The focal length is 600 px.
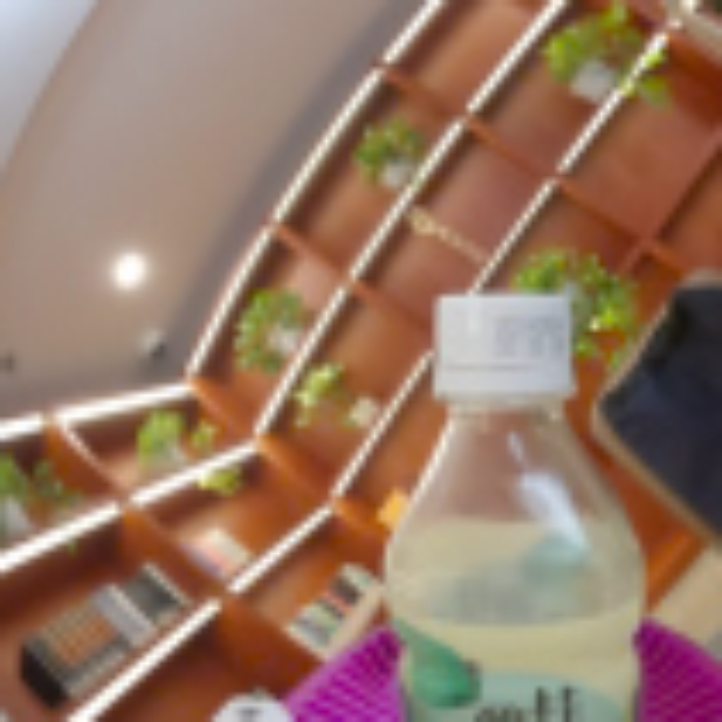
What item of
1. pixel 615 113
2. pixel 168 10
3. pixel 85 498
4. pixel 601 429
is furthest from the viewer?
pixel 615 113

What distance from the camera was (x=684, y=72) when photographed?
1.939 m

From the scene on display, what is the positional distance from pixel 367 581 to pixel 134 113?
6.484 feet

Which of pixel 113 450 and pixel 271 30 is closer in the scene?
pixel 271 30

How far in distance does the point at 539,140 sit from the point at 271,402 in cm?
154.1

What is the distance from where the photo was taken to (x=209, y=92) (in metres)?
1.930

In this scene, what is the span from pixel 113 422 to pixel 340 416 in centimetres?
97.5

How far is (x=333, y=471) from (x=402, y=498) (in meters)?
0.330

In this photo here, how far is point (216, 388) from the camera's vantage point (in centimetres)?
272.7

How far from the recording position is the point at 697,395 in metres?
0.817

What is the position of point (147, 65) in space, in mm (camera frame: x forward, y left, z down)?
(1642, 728, -907)

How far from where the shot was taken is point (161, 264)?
2.349m

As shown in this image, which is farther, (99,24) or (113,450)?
(113,450)

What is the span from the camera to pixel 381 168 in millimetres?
2299

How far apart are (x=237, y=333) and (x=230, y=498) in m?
0.720

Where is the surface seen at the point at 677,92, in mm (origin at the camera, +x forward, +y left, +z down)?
(1959, -1181, -1086)

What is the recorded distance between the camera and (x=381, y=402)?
2.486 metres

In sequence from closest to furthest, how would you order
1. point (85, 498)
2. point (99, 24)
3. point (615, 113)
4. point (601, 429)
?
point (601, 429)
point (99, 24)
point (85, 498)
point (615, 113)

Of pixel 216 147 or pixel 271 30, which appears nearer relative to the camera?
pixel 271 30

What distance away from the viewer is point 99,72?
1.515 metres

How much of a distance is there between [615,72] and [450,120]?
26.81 inches

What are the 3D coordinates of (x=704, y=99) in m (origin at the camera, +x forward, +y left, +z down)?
(1.923, -1.289, -1.063)

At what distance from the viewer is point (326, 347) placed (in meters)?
2.551
